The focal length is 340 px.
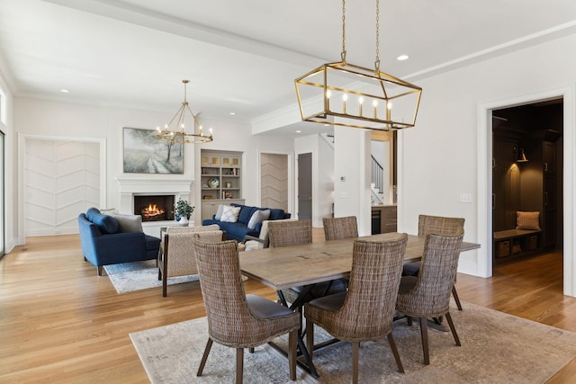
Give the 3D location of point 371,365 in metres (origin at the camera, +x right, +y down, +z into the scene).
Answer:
(0.57, 1.19, 2.35)

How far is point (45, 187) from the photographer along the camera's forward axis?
8641 millimetres

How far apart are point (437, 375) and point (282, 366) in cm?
102

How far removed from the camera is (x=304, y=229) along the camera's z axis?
338 cm

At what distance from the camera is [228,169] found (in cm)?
990

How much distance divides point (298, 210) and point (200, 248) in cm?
874

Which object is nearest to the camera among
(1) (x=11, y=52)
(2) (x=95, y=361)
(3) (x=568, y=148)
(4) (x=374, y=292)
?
(4) (x=374, y=292)

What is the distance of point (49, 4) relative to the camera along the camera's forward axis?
3447 millimetres

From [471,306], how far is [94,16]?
5.00 meters

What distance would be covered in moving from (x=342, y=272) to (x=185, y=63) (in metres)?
4.28

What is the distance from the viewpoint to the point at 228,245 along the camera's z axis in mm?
1913

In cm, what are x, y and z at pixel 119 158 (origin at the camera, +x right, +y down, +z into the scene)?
(-382, -75, 777)

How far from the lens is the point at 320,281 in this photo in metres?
2.09

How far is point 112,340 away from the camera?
2.75m

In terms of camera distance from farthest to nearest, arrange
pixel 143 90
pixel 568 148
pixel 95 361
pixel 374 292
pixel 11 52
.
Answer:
1. pixel 143 90
2. pixel 11 52
3. pixel 568 148
4. pixel 95 361
5. pixel 374 292

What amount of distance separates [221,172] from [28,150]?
473cm

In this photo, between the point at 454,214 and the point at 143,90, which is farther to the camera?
the point at 143,90

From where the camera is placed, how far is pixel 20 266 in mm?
5156

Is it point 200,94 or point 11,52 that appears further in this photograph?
point 200,94

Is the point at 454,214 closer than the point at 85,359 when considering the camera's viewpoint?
No

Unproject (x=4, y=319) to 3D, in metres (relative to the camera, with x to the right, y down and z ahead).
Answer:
(-2.60, 1.17, 3.15)

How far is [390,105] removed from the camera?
2949 mm

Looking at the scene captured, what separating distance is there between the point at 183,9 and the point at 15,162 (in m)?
5.70
